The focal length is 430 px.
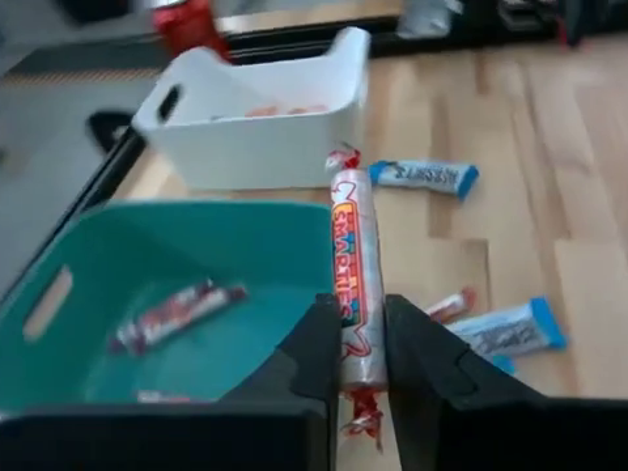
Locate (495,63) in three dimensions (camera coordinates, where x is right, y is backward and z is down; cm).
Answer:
(19.5, -45.1, -18.5)

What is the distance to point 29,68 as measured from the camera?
305.0cm

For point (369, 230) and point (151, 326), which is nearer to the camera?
point (369, 230)

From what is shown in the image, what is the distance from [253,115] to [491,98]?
0.798 ft

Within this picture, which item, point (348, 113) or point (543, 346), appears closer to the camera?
point (543, 346)

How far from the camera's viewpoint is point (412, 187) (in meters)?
0.357

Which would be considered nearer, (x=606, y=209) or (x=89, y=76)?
(x=606, y=209)

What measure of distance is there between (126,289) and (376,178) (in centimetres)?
21.8

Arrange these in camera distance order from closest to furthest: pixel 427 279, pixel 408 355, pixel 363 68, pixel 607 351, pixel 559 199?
pixel 408 355
pixel 607 351
pixel 427 279
pixel 559 199
pixel 363 68

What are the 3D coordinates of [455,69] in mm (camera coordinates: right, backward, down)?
(154, -458, -180)

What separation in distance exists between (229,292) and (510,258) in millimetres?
201

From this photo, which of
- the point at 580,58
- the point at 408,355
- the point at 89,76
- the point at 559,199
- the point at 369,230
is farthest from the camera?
the point at 89,76

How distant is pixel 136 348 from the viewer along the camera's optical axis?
0.976 ft

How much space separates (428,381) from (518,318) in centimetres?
21.5

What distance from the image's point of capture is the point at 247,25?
0.621 metres

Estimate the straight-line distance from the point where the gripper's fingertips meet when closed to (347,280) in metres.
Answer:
0.009

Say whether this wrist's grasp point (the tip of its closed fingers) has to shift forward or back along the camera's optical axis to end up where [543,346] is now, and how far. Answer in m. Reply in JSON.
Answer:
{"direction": "forward", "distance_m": 0.135}

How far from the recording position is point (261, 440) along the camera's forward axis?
3.6 cm

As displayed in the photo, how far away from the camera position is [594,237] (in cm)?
29.0

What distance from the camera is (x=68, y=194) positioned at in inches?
76.45

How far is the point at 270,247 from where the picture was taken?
0.939ft

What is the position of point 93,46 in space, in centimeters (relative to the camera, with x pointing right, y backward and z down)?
(-159.0, -306.5, -136.5)

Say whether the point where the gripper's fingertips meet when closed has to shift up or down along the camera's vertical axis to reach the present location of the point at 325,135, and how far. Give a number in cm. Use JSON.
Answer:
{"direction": "up", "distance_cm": 9.7}

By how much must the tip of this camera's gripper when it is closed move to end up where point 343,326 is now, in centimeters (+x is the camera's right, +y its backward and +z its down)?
(-0.4, 0.9, 0.1)

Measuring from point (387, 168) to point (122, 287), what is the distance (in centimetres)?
23.3

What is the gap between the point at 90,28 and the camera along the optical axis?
3.335 meters
